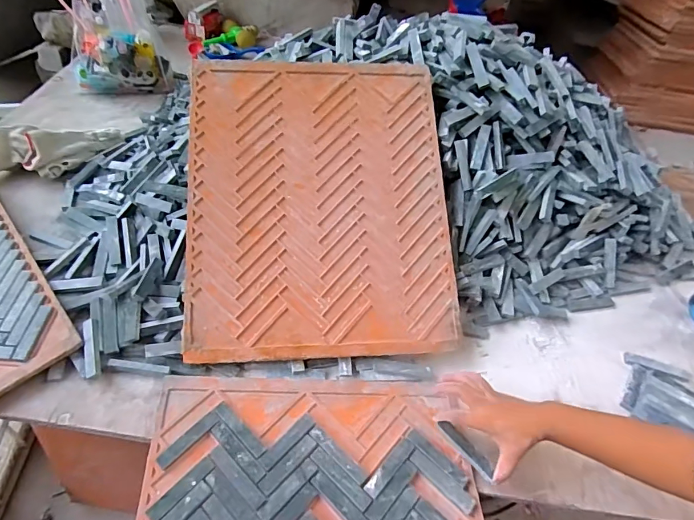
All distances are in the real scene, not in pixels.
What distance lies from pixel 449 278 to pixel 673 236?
0.36m

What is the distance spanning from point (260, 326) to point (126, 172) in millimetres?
292

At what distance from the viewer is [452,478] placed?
1.339 feet

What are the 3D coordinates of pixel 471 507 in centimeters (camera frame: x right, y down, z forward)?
(10.8, 22.0, 39.6)

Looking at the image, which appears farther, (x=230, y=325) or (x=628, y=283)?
(x=628, y=283)

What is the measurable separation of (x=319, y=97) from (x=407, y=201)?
0.17m

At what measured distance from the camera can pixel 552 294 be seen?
0.58 meters

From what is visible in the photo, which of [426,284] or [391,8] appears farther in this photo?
[391,8]

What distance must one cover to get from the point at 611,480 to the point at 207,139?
542 millimetres

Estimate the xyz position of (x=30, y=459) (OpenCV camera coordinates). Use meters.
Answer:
(-0.587, 0.369, 0.727)

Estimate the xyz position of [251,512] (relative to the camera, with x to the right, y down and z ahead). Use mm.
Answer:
(-84, 219, 365)

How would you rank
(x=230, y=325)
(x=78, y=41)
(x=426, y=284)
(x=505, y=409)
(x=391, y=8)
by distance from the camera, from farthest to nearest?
(x=391, y=8)
(x=78, y=41)
(x=426, y=284)
(x=230, y=325)
(x=505, y=409)

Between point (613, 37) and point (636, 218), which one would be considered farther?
point (613, 37)

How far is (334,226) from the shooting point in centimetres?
49.4

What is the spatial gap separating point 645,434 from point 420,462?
0.588 feet

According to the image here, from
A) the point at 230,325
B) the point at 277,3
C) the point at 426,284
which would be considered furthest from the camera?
the point at 277,3

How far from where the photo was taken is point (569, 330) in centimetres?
55.3

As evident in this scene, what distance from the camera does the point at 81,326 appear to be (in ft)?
1.40

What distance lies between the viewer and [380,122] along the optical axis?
52.8 cm

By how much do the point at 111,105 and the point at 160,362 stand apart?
0.54m

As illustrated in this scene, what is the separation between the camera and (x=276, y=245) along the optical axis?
477 millimetres

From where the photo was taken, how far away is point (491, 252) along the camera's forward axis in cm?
56.7

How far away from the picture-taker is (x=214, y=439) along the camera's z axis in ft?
1.30
